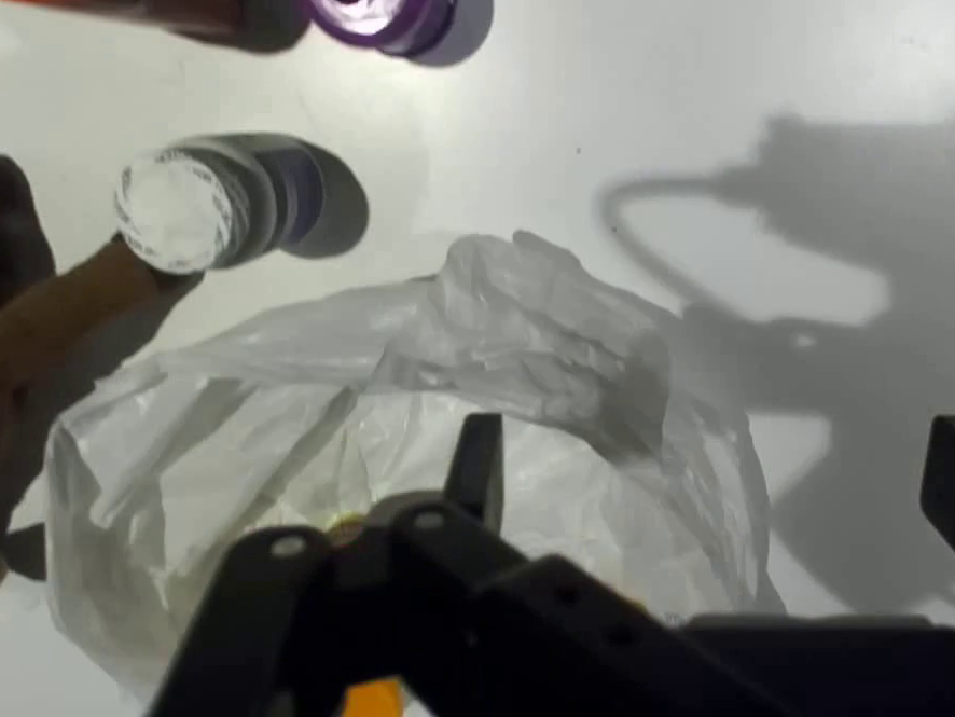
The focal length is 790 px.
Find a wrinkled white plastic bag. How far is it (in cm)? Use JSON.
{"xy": [289, 422], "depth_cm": 32.5}
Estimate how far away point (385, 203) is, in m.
0.338
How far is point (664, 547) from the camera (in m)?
0.329
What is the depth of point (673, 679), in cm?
7.6
